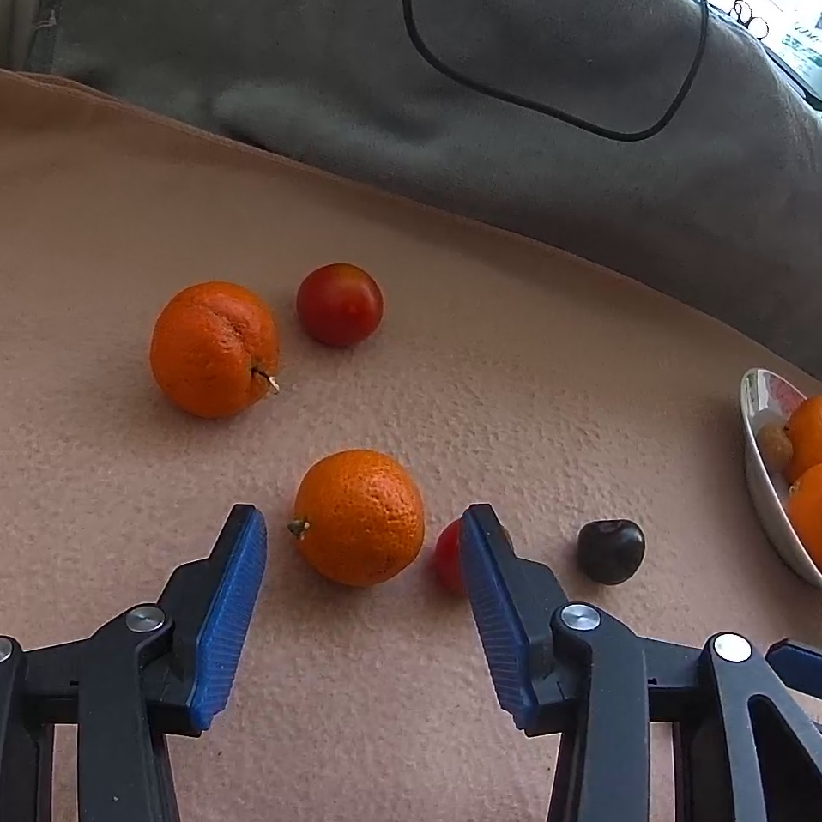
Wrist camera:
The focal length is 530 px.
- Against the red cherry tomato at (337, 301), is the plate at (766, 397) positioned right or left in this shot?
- right
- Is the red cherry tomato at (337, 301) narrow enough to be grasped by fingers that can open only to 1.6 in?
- yep
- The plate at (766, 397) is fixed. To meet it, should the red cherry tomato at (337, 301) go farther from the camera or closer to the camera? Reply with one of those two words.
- farther
